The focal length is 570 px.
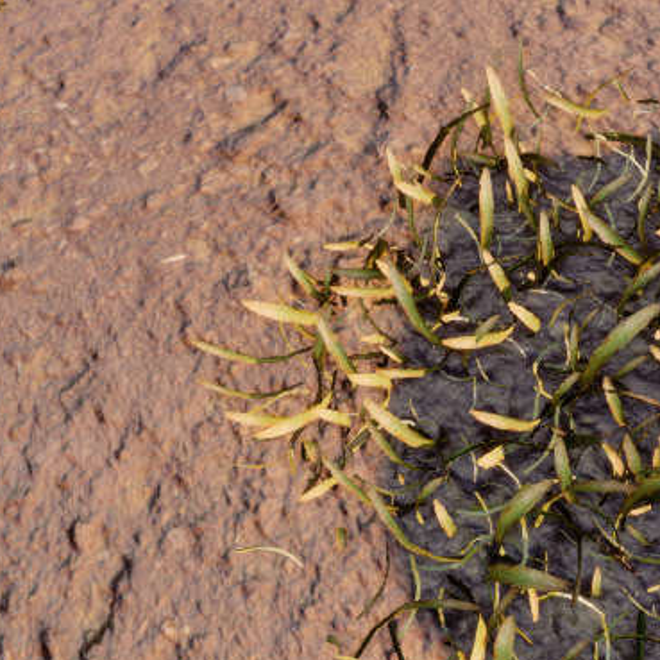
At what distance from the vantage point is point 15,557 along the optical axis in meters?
3.52

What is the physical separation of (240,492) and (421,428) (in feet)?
3.62

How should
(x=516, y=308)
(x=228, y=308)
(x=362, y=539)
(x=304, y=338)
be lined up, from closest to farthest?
(x=516, y=308), (x=362, y=539), (x=304, y=338), (x=228, y=308)

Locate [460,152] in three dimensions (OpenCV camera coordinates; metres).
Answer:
(0.91, -1.25, 3.90)

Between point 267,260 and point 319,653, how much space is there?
2.32 m

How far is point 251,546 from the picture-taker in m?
3.31

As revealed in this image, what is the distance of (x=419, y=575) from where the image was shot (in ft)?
10.4

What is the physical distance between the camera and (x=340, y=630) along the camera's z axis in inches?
123

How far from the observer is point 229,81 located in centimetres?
479

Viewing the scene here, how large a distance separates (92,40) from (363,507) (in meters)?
4.93

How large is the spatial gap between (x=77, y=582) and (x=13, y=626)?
0.41 metres

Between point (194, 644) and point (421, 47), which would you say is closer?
point (194, 644)

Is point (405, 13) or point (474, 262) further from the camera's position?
point (405, 13)

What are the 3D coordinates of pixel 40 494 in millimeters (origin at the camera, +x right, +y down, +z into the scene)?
(-1768, 976, 3612)

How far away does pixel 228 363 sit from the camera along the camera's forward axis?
373 cm

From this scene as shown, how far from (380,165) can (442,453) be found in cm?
213

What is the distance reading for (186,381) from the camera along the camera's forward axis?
12.2 feet

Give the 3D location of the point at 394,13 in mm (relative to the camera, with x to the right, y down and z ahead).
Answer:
(589, -2898, 4904)

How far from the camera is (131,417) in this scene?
3682 mm

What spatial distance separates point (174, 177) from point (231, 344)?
61.2 inches

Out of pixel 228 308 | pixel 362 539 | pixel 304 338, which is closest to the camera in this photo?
pixel 362 539

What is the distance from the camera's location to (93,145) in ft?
15.2

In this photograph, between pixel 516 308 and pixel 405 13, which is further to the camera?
pixel 405 13
